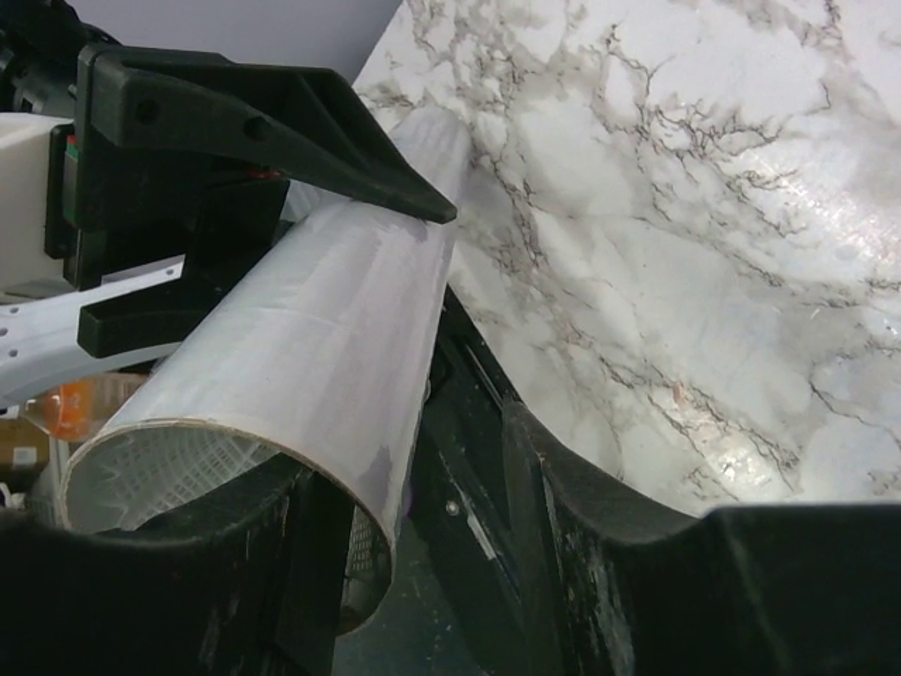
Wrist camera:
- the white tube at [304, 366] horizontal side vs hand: left
